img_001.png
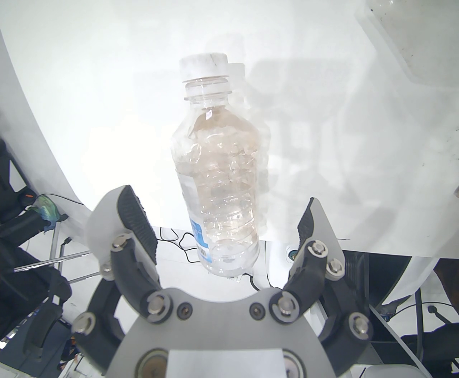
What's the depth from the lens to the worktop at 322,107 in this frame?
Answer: ~129 mm.
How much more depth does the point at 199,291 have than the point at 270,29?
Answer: ~1393 mm.
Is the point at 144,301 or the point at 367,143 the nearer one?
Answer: The point at 144,301.
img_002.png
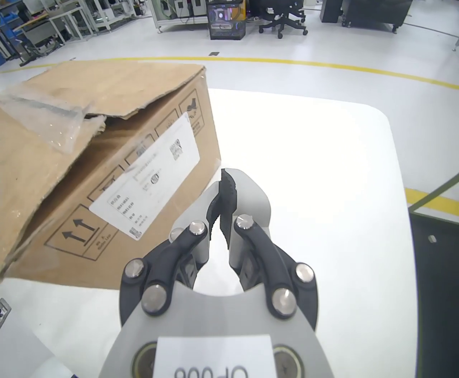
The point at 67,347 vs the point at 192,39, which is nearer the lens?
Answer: The point at 67,347.
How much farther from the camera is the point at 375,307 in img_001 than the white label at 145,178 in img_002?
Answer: 458 mm.
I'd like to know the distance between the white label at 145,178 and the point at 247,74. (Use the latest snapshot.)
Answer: ~1925 mm.
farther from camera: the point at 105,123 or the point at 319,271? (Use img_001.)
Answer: The point at 105,123.
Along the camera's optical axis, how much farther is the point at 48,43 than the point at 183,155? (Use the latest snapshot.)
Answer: ~3071 mm.
